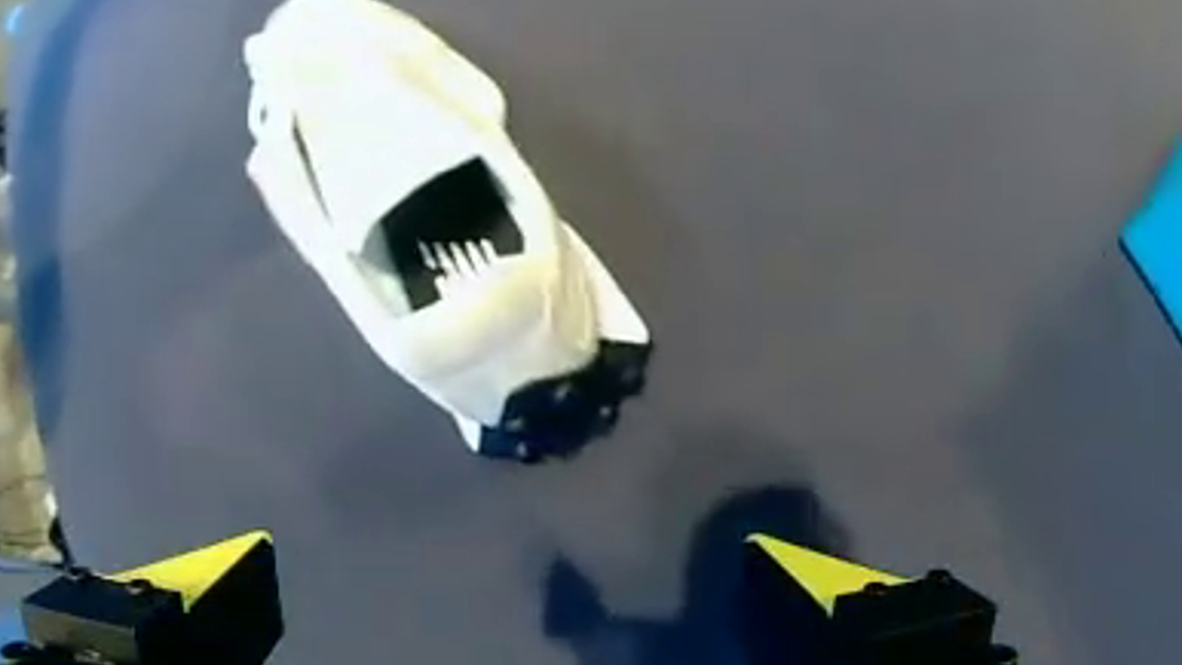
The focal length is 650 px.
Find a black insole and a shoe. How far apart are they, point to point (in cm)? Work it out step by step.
Black insole: at (451, 209), depth: about 25.4 cm
Shoe: at (390, 173), depth: about 23.5 cm
Gap in the image plane: about 2.4 cm
Depth gap = 25.4 - 23.5 = 1.9 cm
Distance = sqrt(gap in the image plane^2 + depth gap^2) = sqrt(2.4^2 + 1.9^2) = 3.1 cm
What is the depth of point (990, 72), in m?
0.256
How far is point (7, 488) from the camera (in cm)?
151.5
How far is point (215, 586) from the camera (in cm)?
9.0
